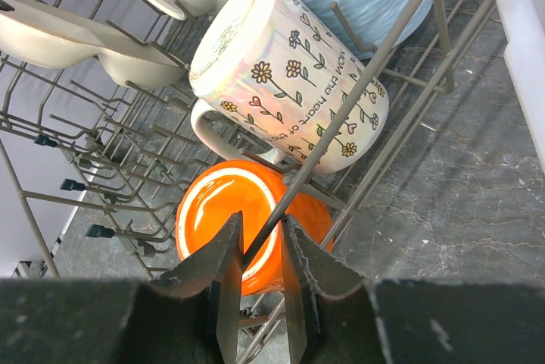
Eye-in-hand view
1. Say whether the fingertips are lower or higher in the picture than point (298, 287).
higher
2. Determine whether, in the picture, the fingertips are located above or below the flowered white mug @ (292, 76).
below
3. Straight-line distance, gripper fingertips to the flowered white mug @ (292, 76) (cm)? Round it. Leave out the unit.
9
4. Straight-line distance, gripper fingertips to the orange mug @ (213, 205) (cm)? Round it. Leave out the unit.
6
